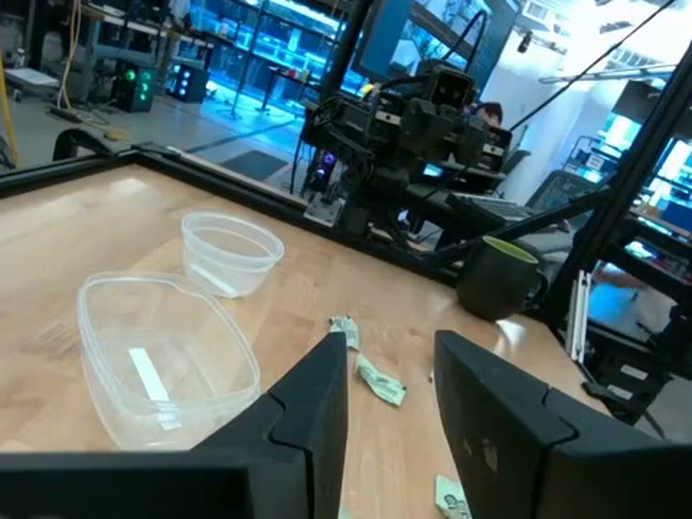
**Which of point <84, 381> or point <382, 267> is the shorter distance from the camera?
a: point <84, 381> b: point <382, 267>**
a

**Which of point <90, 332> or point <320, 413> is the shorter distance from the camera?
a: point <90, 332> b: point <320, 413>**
b

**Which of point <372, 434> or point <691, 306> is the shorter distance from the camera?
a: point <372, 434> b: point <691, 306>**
a

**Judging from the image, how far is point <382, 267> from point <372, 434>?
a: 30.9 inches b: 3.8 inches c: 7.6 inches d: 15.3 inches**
d

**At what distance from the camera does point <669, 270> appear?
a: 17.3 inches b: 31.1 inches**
b

